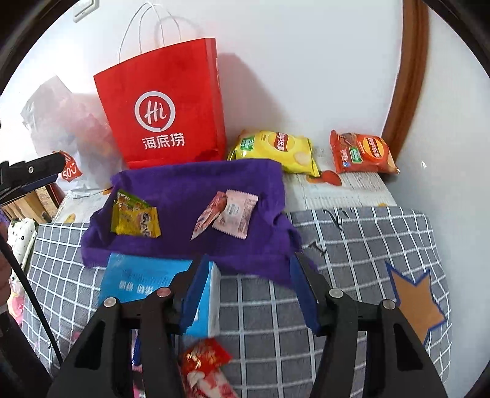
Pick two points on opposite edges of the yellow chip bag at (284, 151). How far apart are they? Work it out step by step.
Physical size ≈ 17.2 cm
Endpoints: (236, 142), (315, 158)
Size in pixels = sqrt((315 - 236)^2 + (158 - 142)^2) = 81 px
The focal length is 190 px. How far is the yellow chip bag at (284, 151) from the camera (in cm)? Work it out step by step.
Depth = focal length * physical size / size in pixels = 190 * 17.2 / 81 = 40.3 cm
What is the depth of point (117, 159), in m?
0.358
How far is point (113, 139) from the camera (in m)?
0.339
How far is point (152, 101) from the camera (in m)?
0.261
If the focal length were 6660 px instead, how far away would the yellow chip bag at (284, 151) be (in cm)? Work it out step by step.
Depth = focal length * physical size / size in pixels = 6660 * 17.2 / 81 = 1414.2 cm
